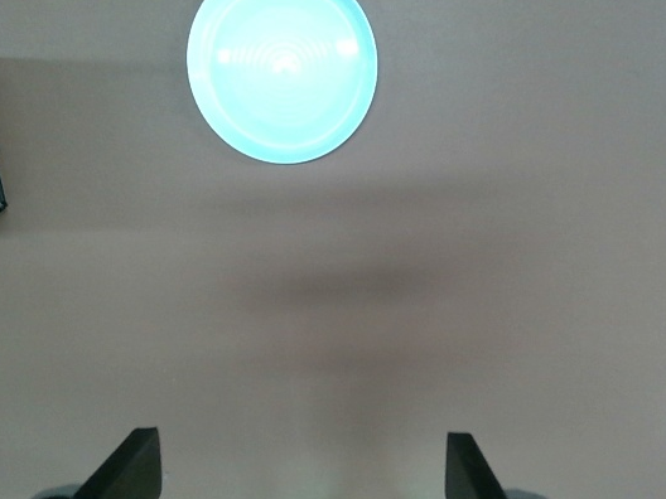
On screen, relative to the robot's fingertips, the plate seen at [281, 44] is higher.
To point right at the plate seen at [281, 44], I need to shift 1.7 inches left and 9.5 inches up.
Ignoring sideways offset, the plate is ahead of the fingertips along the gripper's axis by 13.8 inches.
